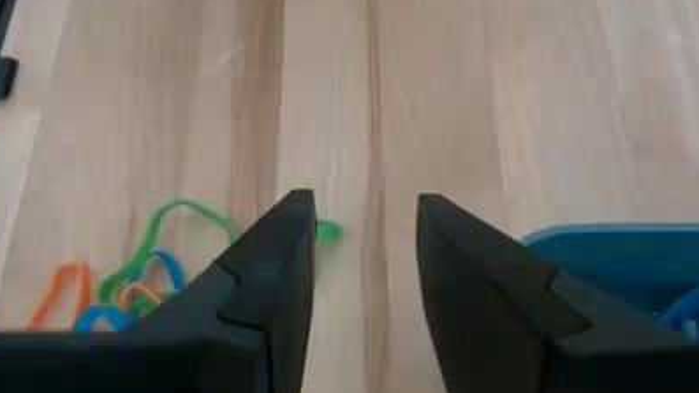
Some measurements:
The gripper should point straight at the blue plastic tub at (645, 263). How far must it move in each in-plane direction in mm?
Answer: right by 82 mm; down by 39 mm
what's the forward distance to the blue plastic tub from the fingertips along the gripper's pointing direction
Report lengths in mm.
Answer: 39 mm
